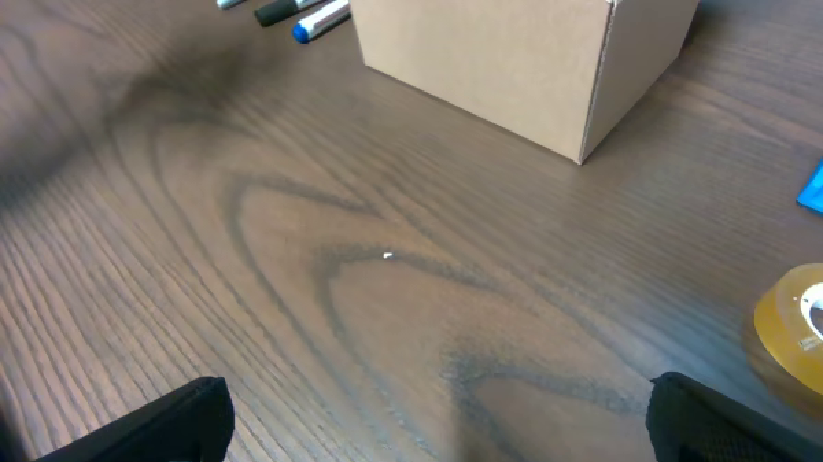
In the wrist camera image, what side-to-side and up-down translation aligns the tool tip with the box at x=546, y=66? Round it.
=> right by 0.06 m; up by 0.06 m
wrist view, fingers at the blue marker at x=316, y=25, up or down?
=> up
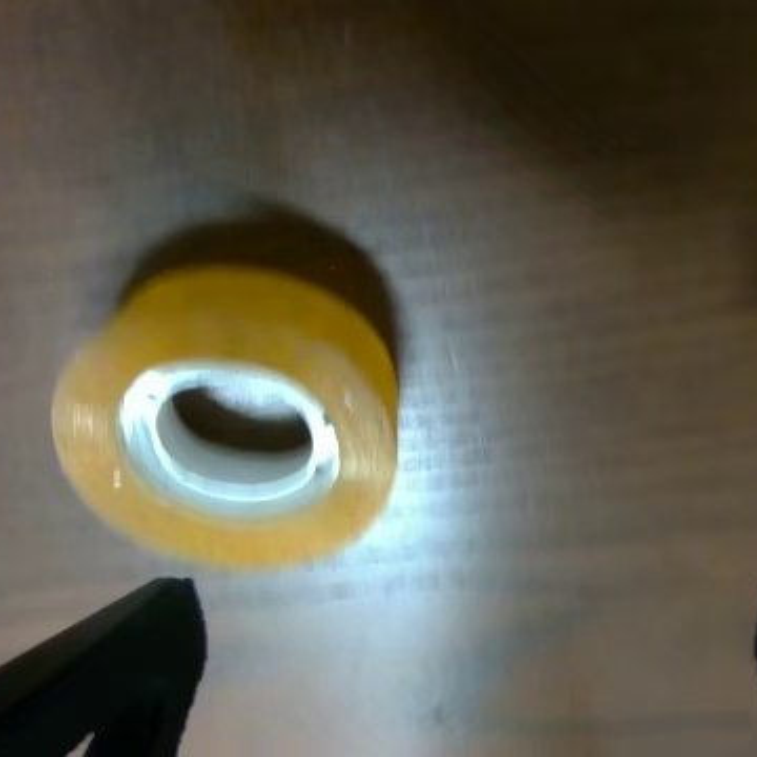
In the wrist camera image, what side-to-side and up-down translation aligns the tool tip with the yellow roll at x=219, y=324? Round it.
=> left by 0.04 m; up by 0.03 m
